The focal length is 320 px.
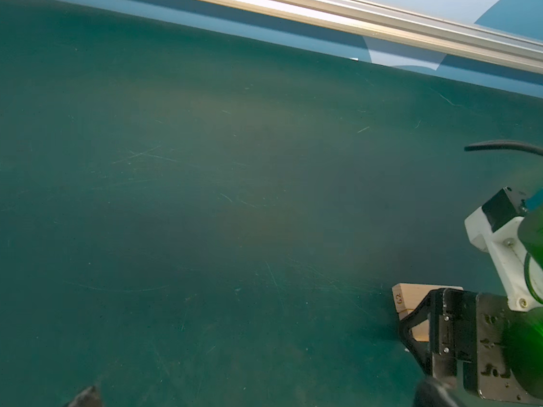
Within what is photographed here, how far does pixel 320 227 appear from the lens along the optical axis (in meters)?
0.347

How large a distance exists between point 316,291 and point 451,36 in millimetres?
387

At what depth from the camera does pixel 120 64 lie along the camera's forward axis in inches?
14.61

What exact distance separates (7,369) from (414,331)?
0.317 metres

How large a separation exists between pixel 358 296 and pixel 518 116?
17.95 inches

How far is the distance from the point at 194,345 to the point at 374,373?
163mm

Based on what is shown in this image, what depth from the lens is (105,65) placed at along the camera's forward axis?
0.364m

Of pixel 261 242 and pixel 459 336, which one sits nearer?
pixel 459 336

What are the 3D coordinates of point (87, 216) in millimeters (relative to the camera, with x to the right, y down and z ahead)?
(-166, 11, 282)

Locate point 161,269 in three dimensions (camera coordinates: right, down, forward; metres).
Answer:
(-0.098, 0.055, 0.280)

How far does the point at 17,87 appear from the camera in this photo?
1.051 ft

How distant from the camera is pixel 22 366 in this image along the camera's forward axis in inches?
8.71

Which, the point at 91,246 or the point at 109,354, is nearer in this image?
the point at 109,354

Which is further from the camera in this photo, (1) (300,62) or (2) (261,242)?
(1) (300,62)

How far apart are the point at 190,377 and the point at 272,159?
0.222 meters

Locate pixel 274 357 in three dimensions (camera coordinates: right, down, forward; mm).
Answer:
(2, 124, 275)

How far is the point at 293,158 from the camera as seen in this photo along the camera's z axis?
379 millimetres

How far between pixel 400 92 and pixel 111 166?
416 mm

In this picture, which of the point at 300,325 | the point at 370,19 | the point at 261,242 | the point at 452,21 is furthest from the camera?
the point at 452,21

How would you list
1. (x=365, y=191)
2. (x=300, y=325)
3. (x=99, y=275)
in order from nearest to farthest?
(x=99, y=275) → (x=300, y=325) → (x=365, y=191)

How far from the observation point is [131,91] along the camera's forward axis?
1.174ft

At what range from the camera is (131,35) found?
1.298ft

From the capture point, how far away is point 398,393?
292 mm
